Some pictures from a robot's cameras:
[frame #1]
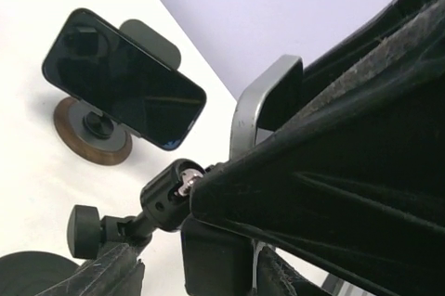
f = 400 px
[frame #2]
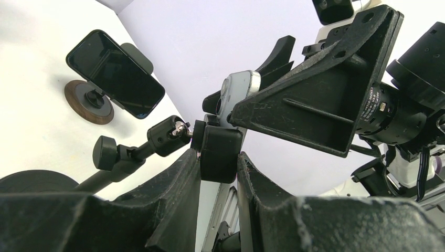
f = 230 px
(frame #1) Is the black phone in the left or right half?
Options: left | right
left
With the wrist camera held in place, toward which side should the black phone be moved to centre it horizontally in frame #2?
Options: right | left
right
